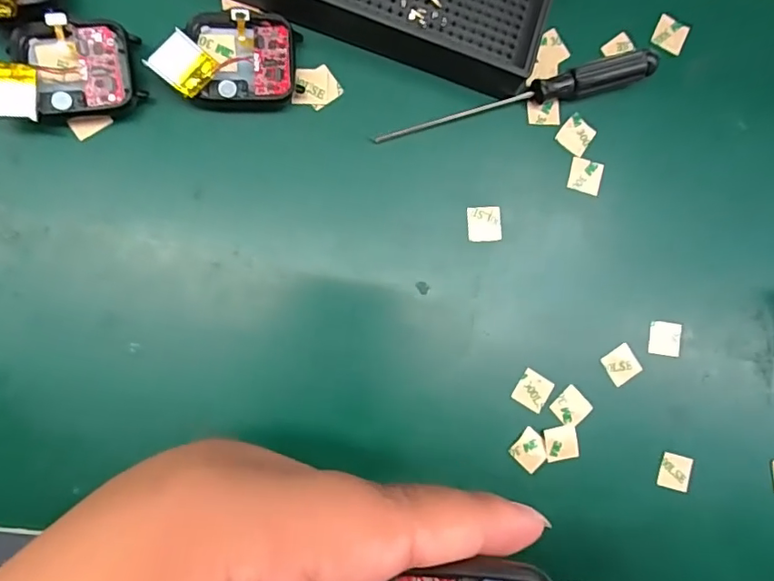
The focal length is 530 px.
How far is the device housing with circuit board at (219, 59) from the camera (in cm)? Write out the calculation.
Opposite edges: (143, 60), (295, 60)
True span across the line of sight ≈ 6.2 cm
Span in the image = 295 − 143 = 152 px
Depth = focal length × true span ÷ span in the image = 530 × 6.2 ÷ 152 = 21.6 cm
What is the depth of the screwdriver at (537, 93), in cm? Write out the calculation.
Opposite edges: (374, 143), (658, 59)
True span across the line of sight ≈ 13.1 cm
Span in the image = √((658 − 374)² + (143 − 59)²) = 296 px
Depth = focal length × true span ÷ span in the image = 530 × 13.1 ÷ 296 = 23.5 cm
